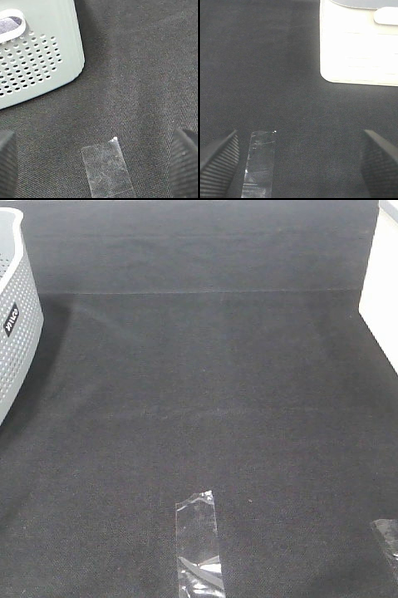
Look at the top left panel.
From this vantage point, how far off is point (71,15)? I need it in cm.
37.5 cm

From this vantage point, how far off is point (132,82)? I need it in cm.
44.3 cm

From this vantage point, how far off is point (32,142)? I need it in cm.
41.1 cm

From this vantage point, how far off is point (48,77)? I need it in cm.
42.3 cm

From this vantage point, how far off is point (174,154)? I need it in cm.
11.8 cm

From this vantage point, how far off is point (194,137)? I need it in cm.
11.2 cm

